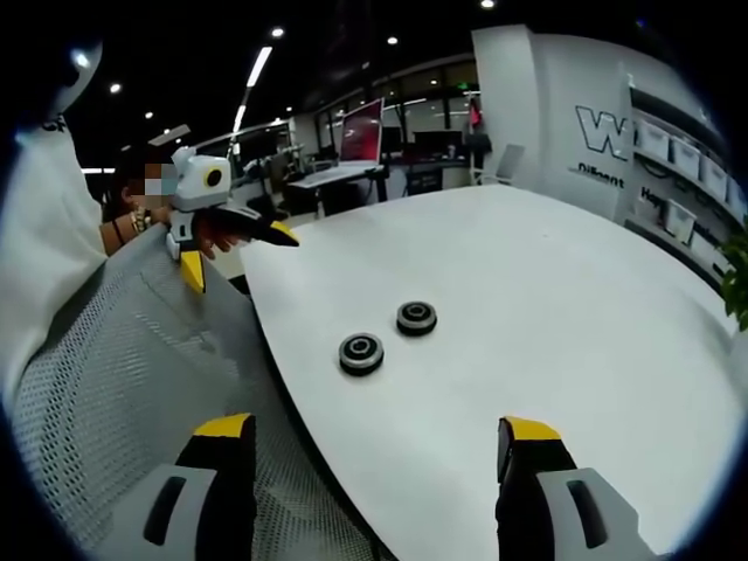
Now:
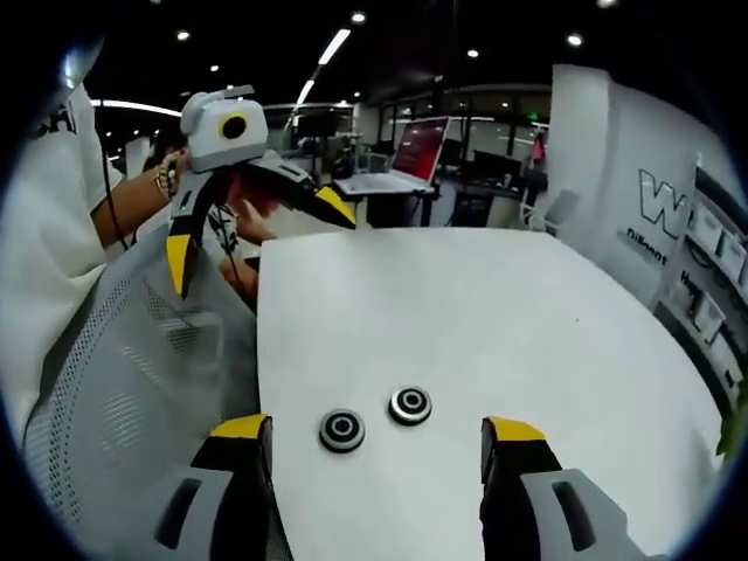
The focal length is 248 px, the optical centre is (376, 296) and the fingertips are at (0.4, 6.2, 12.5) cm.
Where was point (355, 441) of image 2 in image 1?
[375, 357]
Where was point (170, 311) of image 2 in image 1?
[177, 294]
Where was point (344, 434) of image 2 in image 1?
[363, 352]
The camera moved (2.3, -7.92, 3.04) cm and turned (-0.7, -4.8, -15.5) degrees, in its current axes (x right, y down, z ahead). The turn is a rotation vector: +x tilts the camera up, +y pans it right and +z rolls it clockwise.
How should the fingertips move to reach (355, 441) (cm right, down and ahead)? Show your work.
In image 1: (375, 357)
Lens distortion: too large to triangulate
Estimated depth ≈ 19.4 cm
Right of the camera ≈ -1.9 cm
Down from the camera ≈ 13.0 cm
Offset = (right, down, depth) - fingertips = (-1.9, 13.0, 19.4) - (0.4, 6.2, 12.5) = (-2.3, 6.8, 6.9) cm
If I closed now, would that point be between the fingertips? no
